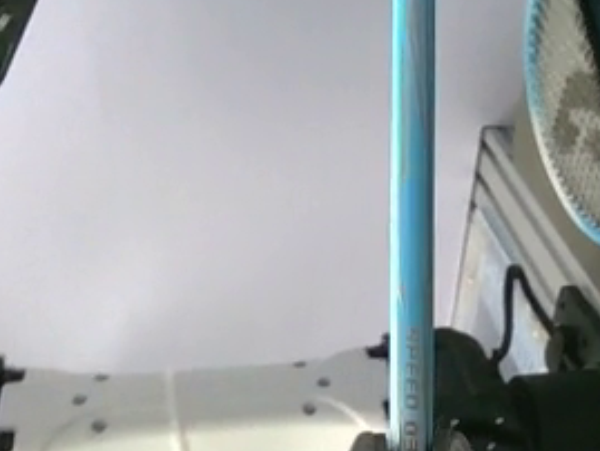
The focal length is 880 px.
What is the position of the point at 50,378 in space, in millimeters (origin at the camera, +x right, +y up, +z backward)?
(-121, -76, -448)

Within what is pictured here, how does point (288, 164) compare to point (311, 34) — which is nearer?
point (311, 34)

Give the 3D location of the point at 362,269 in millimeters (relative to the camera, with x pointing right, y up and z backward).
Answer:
(58, -40, -805)

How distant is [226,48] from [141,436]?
0.350 metres

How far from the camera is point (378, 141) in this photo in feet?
2.433

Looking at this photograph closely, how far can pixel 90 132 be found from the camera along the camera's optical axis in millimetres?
706

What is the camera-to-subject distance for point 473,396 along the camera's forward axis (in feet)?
1.484

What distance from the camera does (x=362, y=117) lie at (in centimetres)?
72.8

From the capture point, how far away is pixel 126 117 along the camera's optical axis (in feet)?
2.309

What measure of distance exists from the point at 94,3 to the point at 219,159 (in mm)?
147

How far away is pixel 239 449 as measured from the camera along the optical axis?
43.4 cm

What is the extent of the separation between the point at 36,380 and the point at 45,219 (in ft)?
1.019

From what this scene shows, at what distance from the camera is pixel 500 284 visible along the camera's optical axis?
71.8 cm

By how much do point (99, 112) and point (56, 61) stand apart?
4.6 cm

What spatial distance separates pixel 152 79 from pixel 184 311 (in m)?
0.216

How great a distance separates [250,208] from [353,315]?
0.498ft

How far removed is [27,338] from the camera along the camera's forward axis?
0.794m

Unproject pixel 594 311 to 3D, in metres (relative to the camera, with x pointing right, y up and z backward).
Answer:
(0.187, -0.054, -0.536)

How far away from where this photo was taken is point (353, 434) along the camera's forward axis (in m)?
0.438
